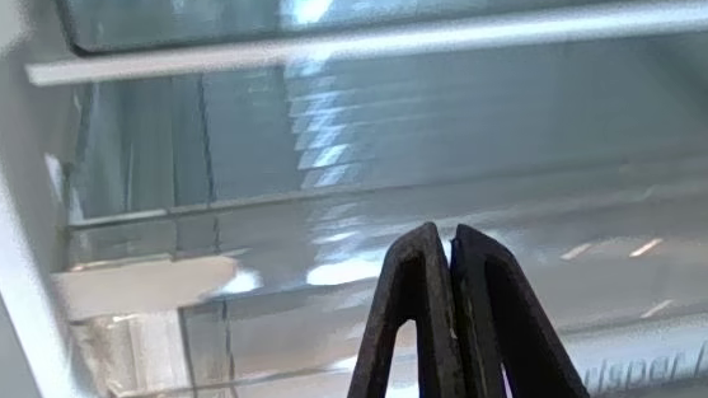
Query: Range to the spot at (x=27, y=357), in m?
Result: The depth is 0.388 m.
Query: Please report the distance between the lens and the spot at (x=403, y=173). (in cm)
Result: 41.2 cm or so.
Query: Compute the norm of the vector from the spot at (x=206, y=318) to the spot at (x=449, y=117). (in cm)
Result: ~15.4 cm
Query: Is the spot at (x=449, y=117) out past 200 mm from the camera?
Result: yes
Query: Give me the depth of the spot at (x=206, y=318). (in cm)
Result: Maybe 40.1 cm.
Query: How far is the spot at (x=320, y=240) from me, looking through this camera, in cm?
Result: Approximately 40.1 cm.
